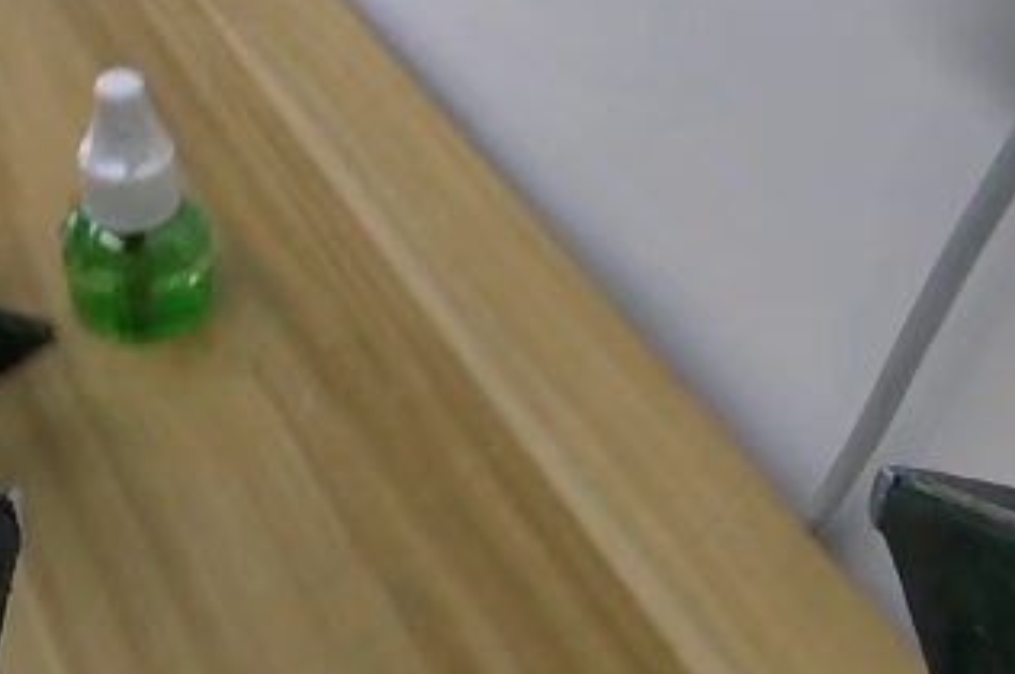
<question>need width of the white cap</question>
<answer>Around 0.024 m across.</answer>
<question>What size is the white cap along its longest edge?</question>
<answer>0.044 m, roughly.</answer>
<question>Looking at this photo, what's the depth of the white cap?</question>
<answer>Somewhere near 0.339 m.</answer>
